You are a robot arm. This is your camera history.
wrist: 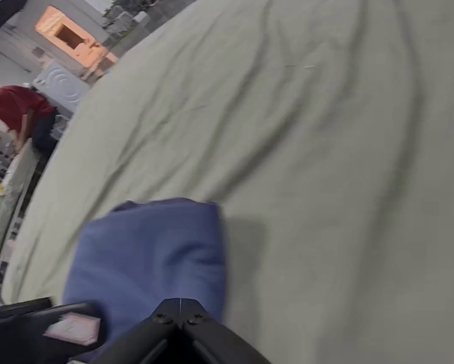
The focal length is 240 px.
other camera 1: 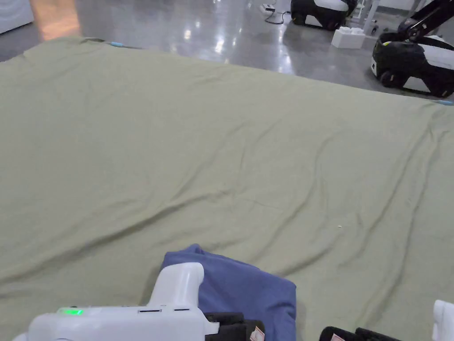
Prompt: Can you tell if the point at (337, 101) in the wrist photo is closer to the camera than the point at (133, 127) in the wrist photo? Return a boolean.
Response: True

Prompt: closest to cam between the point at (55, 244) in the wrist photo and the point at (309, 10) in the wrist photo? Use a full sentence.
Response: Of the point at (55, 244) in the wrist photo and the point at (309, 10) in the wrist photo, the camera is closer to the point at (309, 10) in the wrist photo.

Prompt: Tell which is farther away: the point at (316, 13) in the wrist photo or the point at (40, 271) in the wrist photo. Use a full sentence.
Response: In terms of distance to the camera, between the point at (316, 13) in the wrist photo and the point at (40, 271) in the wrist photo the larger belongs to the point at (40, 271) in the wrist photo.

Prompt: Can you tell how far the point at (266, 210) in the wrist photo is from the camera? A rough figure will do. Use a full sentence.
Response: The point at (266, 210) in the wrist photo appears at a camera distance of 8 inches.

